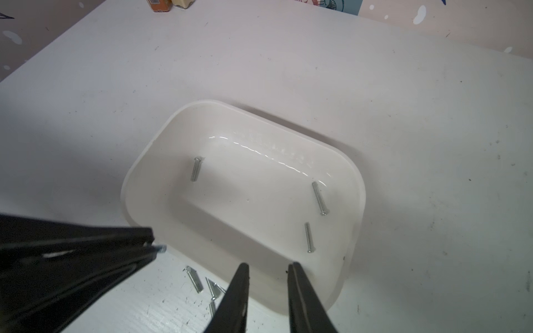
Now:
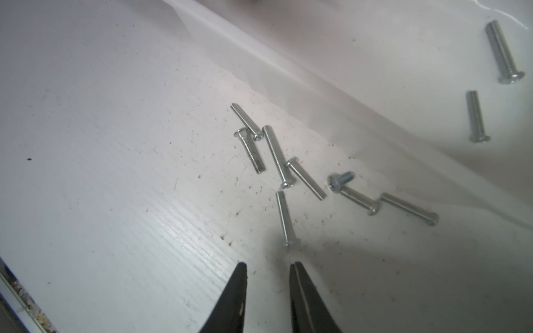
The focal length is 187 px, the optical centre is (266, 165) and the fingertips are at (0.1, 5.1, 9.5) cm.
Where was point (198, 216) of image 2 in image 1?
[163, 330]
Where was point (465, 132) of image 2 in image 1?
[305, 247]
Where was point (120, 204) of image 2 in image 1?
[110, 332]
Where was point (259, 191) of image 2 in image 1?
[200, 304]
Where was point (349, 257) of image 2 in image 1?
out of view
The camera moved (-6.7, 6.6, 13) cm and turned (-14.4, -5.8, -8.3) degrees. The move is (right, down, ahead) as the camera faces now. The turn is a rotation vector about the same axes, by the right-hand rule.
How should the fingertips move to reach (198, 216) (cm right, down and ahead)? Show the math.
Match in image 1: (163, 330)
Lens distortion: small, but non-square pixels can throw off triangulation
Depth by eye ≈ 13.0 cm
Right of the camera ≈ -4.7 cm
Down from the camera ≈ 3.3 cm
Offset = (right, down, depth) - fingertips = (-4.7, 3.3, 13.0) - (0.1, 5.1, 9.5) = (-4.8, -1.8, 3.5) cm
Is that point where the fingertips would close? no
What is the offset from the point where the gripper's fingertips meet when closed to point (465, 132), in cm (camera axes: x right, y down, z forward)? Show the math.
Match in image 1: (305, 247)
Lens distortion: small
Without the rotation = (305, 247) rotated by (14.4, 5.8, 8.3) degrees = (313, 203)
Disparity in x = 313 - 465 = -152 px
Pixels from centre = 313 - 266 = 47 px
Depth = (focal length * move right - pixels from centre * move ahead) / disparity = (187 * (-6.7) - 47 * 13) / (-152) = (-1252.9 - 611) / (-152) = -1863.9 / (-152) = 12.3 cm
Right of the camera ≈ 13.2 cm
Down from the camera ≈ -2.0 cm
Offset = (right, down, depth) - fingertips = (13.2, -2.0, 12.3) - (0.1, 5.1, 9.5) = (13.1, -7.1, 2.8) cm
Is that point where the fingertips would close? no
